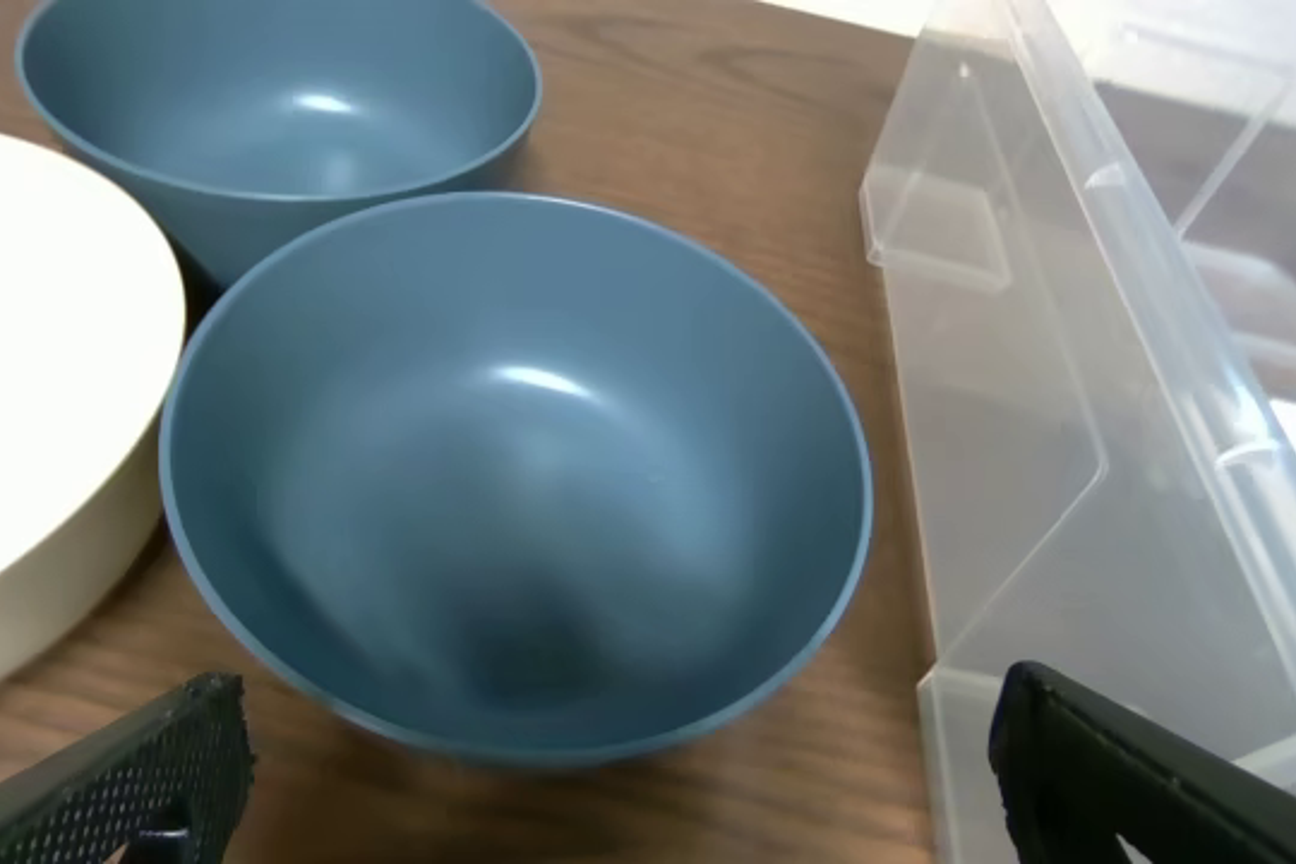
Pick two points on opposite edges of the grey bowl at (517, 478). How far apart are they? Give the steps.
Real size ≈ 15.7 cm
Opposite edges: (170, 402), (863, 556)
Size in the image = √((863 - 170)² + (556 - 402)²) = 710 px
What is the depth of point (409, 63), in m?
0.34
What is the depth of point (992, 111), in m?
0.24
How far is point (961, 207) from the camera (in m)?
0.26
